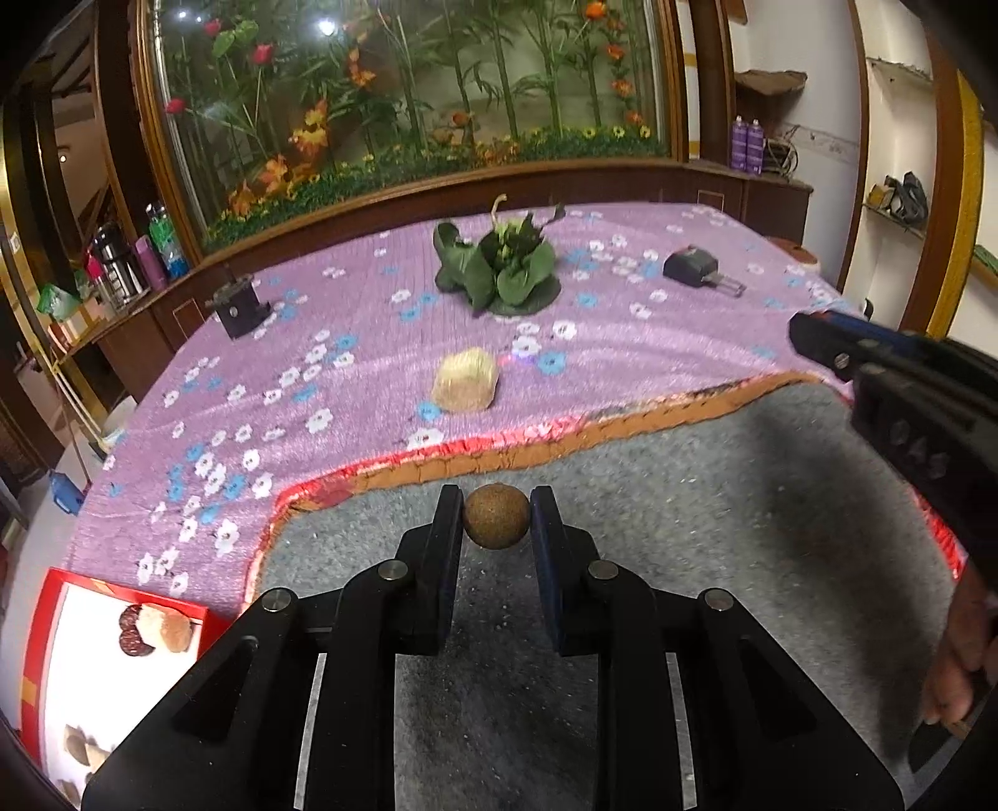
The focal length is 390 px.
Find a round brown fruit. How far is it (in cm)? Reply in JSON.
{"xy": [497, 511], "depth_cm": 11.1}
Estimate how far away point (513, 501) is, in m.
0.114
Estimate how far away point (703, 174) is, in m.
1.050
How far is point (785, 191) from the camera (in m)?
0.992
